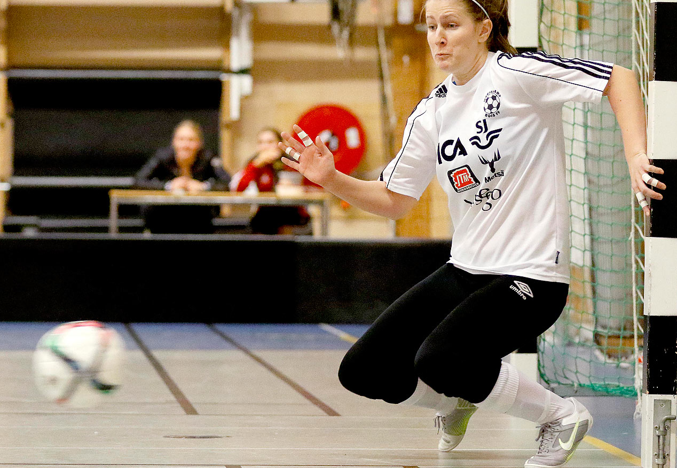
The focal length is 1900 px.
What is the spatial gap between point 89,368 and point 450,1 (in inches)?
67.2

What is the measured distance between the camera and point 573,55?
10.1 meters

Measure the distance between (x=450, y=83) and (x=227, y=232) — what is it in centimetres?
1200

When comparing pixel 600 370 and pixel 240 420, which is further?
pixel 600 370

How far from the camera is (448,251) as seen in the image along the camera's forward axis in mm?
14642

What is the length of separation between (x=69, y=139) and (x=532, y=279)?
18.3m

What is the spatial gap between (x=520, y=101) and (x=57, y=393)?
1783 millimetres

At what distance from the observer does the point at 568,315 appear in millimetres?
10281

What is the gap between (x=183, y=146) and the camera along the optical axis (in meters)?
15.9

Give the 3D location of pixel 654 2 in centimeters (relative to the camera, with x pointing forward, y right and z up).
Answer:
(551, 92, 67)

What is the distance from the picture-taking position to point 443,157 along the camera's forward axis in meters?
5.84

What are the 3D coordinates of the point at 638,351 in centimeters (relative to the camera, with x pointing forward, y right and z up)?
(859, 136, -53)

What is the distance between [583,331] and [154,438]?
573 cm

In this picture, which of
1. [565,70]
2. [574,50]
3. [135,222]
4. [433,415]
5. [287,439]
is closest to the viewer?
[565,70]

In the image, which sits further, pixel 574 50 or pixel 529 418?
pixel 574 50

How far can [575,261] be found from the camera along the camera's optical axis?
1086 centimetres

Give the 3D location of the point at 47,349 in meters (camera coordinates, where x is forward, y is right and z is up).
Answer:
(6.22, -0.95, -0.38)

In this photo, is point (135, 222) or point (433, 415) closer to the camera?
point (433, 415)

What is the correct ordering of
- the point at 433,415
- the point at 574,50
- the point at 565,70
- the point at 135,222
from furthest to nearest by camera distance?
the point at 135,222 → the point at 574,50 → the point at 433,415 → the point at 565,70

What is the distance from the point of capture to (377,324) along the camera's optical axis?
5982mm

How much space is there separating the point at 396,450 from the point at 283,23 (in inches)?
715

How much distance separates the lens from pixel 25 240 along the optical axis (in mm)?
14641

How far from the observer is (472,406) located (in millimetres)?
6273
